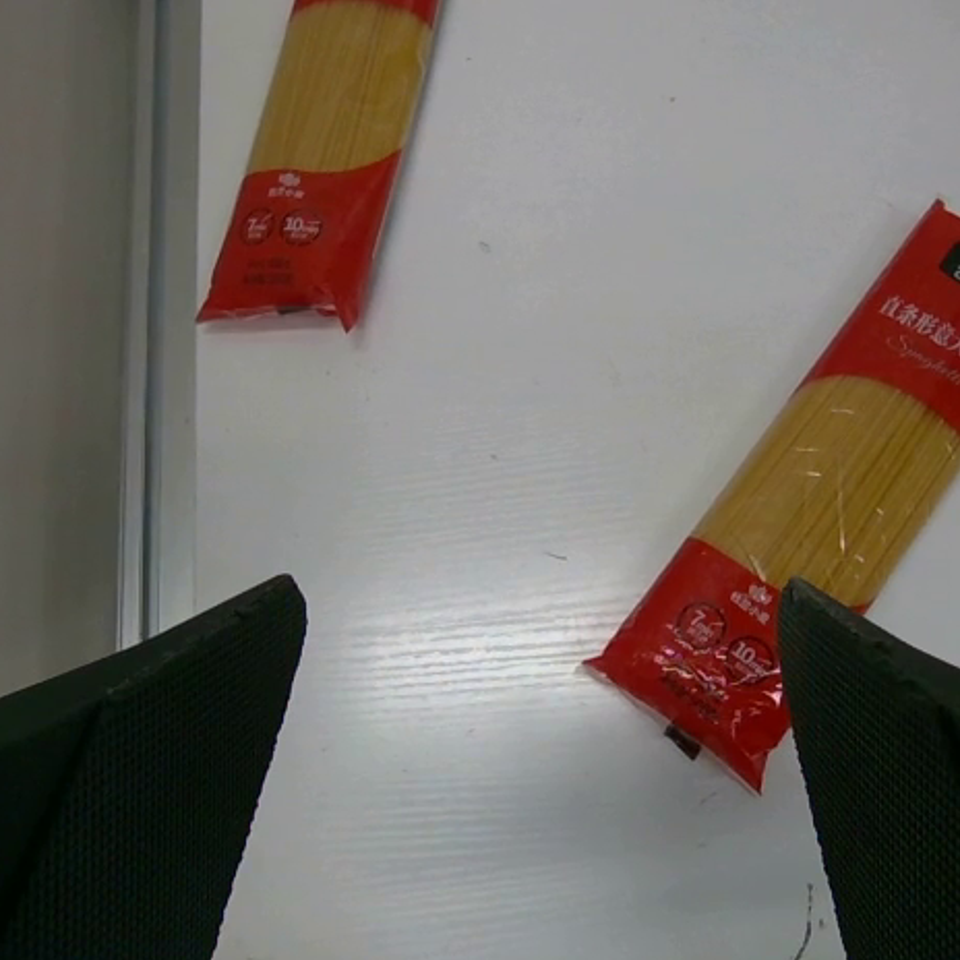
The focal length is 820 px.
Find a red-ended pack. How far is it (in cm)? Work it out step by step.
Pixel: (348, 79)
Edges: (255, 141), (393, 178)
Span in pixels = √((393 − 255)² + (178 − 141)²) = 143 px
Real span ≈ 7.3 cm
Distance = focal length × real span / span in pixels = 820 × 7.3 / 143 = 41.9 cm
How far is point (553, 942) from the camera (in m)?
0.343
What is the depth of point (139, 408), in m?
0.429
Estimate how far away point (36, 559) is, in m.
0.399
